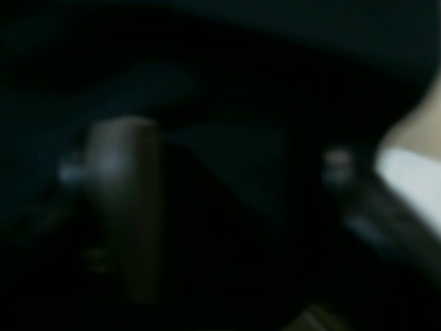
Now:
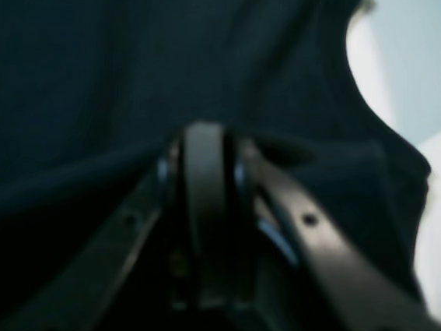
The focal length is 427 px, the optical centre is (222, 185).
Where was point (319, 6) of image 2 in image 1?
out of view
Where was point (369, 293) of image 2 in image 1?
on the gripper
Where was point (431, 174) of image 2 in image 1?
out of view
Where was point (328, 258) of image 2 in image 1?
on the gripper
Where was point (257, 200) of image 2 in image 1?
on the gripper
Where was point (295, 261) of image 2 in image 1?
on the gripper
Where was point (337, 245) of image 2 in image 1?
on the gripper
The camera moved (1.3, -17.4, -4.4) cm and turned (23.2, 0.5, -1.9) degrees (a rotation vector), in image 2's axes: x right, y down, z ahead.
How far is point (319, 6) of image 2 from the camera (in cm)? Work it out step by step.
Match in image 1: out of view, so can't triangulate
Depth by eye ≈ 32.0 cm
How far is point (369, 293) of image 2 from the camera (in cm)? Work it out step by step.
Match in image 1: it moves with the camera, so can't triangulate
Depth by eye ≈ 6.5 cm
